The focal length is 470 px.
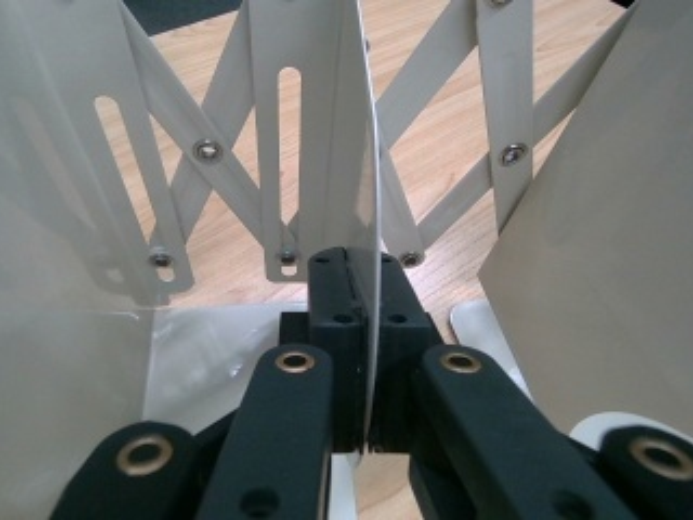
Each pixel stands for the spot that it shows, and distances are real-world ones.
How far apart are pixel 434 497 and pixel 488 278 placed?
16.3 centimetres

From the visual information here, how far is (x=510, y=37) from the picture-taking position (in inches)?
4.50

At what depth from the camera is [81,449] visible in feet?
0.49

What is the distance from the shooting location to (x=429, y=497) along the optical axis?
7.0 centimetres

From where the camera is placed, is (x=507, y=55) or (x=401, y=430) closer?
(x=401, y=430)

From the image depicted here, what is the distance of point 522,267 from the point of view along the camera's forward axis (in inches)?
7.89

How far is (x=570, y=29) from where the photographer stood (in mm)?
405

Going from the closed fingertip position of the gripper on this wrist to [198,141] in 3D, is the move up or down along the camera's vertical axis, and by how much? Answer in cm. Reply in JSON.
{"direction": "up", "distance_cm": 4.1}

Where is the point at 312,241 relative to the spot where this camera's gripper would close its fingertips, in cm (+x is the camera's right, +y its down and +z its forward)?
(-1.1, -1.4, 5.0)

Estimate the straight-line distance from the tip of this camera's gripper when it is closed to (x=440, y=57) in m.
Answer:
0.06

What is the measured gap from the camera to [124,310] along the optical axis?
183 mm

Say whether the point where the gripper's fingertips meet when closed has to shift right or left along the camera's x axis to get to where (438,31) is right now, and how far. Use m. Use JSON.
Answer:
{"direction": "right", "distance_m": 0.023}

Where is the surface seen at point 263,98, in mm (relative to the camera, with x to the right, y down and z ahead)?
(-20, -39, 112)

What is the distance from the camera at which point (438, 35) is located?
11.5 cm

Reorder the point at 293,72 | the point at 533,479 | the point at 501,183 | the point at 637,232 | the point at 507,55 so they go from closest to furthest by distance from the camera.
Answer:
the point at 533,479 < the point at 507,55 < the point at 637,232 < the point at 501,183 < the point at 293,72

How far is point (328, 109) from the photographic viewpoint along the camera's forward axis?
11.5 centimetres

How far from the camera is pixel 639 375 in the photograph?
0.15m

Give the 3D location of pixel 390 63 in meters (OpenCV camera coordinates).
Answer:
(0.032, -0.146, 0.353)

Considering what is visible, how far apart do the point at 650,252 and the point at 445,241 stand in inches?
4.99

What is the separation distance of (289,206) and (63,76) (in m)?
0.17

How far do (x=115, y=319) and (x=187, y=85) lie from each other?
0.20 metres

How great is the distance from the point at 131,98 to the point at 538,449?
0.11 metres

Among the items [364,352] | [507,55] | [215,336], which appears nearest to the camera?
[364,352]

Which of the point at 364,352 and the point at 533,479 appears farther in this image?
the point at 364,352

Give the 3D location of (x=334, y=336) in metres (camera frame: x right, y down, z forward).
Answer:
(-0.002, 0.013, 0.081)

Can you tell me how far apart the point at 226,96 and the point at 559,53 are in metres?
0.35

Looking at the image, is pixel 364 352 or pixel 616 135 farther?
pixel 616 135
